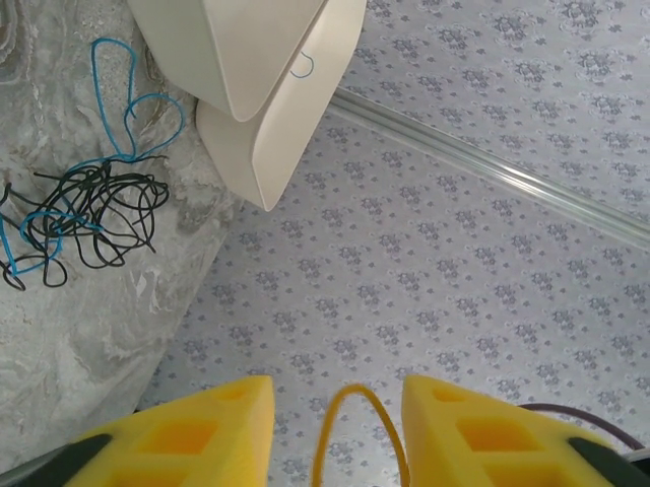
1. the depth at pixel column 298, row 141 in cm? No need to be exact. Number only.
65
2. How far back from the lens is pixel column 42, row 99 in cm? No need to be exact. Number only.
23
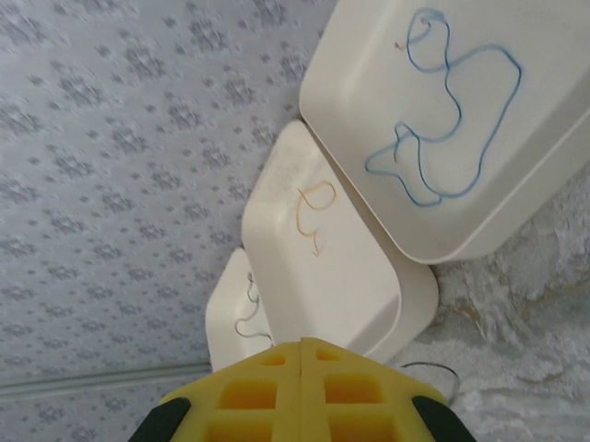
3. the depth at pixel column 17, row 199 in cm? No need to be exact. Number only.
52
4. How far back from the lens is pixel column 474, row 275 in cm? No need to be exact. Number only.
36
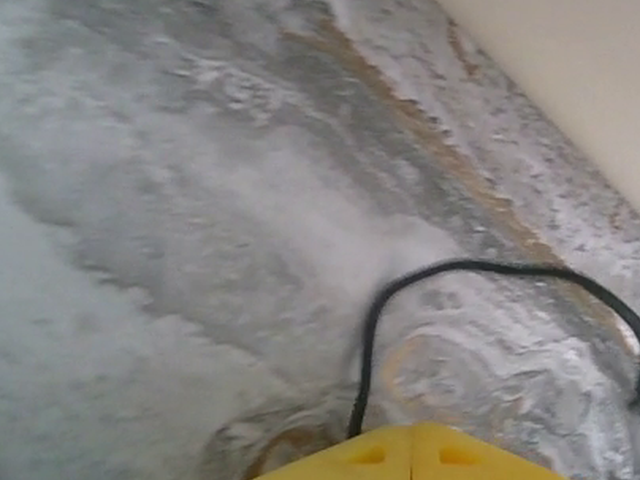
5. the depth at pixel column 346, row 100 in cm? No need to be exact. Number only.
9
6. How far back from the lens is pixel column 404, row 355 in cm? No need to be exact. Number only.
10
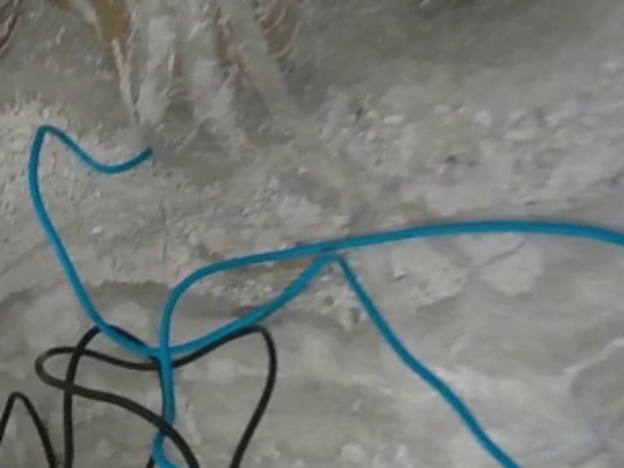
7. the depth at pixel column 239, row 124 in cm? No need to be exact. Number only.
18
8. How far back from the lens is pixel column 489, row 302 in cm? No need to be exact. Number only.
16
